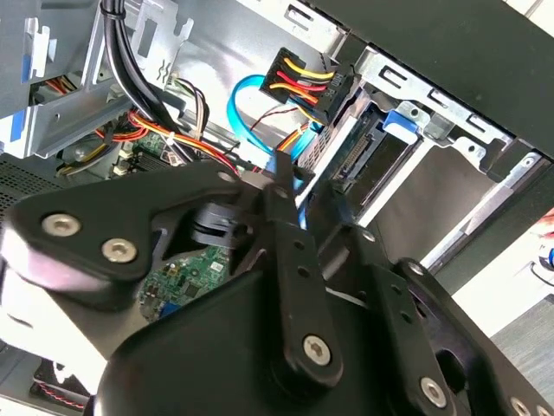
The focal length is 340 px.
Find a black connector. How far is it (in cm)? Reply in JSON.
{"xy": [330, 101], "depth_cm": 13.8}
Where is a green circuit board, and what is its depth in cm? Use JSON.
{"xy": [185, 279], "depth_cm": 42.3}
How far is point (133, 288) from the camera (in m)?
0.067
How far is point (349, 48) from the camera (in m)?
0.142
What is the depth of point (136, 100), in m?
0.219
